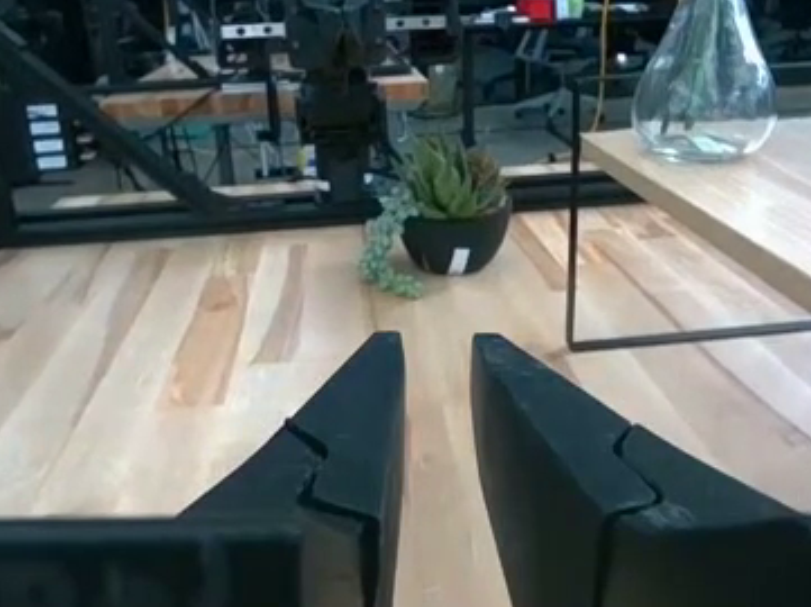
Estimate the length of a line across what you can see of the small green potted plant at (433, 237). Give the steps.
Physical size ≈ 12.3 cm
Endpoints: (410, 295), (470, 150)
Apparent size = √((470 − 410)² + (295 − 150)²) = 157 px
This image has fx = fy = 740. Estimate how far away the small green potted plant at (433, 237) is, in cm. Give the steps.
Distance from the camera = focal length × physical size ÷ apparent size = 740 × 12.3 ÷ 157 = 58.0 cm
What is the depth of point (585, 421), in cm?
7.6
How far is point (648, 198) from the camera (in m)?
0.35
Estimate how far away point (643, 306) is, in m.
0.54
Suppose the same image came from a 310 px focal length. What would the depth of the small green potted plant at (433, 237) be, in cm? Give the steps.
Distance from the camera = focal length × physical size ÷ apparent size = 310 × 12.3 ÷ 157 = 24.3 cm
